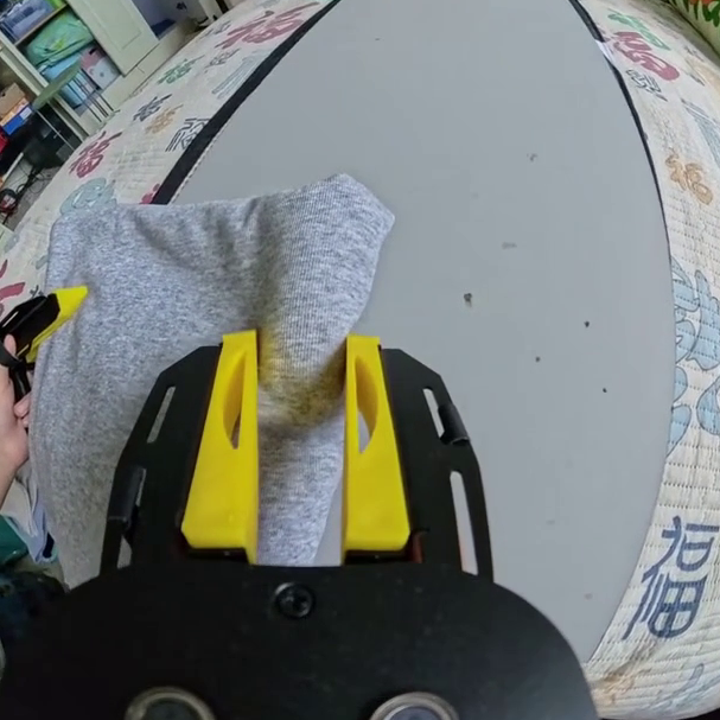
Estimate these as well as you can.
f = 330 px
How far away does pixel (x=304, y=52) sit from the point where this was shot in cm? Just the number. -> 47.3
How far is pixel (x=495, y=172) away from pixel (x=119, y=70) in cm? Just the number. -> 346.4
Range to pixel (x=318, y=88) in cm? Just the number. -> 41.0
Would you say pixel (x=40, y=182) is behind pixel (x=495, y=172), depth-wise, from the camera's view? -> yes
